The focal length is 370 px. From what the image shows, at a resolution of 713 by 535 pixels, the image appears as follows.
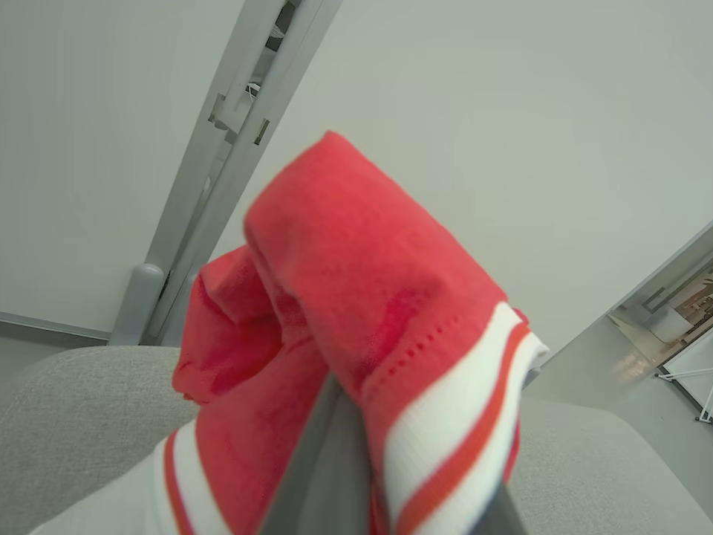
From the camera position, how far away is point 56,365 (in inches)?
11.93

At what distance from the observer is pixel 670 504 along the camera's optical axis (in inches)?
23.36

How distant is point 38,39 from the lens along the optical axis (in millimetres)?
365

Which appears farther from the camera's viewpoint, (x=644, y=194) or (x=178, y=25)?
(x=644, y=194)

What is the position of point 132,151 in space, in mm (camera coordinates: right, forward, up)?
(-271, 452, 140)

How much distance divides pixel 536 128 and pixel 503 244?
0.224 m

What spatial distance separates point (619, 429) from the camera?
0.716m

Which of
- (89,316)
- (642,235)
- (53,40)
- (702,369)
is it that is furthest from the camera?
(702,369)

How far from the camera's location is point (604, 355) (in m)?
2.800

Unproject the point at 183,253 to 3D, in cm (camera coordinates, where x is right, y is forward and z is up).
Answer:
(-25.9, 56.1, 2.2)

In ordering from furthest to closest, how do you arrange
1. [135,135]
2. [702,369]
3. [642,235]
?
1. [702,369]
2. [642,235]
3. [135,135]

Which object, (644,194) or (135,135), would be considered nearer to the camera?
(135,135)

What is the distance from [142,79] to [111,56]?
33 millimetres

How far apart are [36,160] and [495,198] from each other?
2.109 ft

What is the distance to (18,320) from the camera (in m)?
0.558

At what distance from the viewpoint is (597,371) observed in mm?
2497

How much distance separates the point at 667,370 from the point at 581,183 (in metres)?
3.610

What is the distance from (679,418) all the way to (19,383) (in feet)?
12.283

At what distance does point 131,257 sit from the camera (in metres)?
0.539

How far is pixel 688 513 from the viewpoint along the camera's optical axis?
603 mm

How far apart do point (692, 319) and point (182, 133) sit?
455.9 cm

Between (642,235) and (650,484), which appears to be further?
(642,235)

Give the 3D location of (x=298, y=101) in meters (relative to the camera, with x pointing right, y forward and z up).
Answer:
(-0.073, 0.462, 0.209)
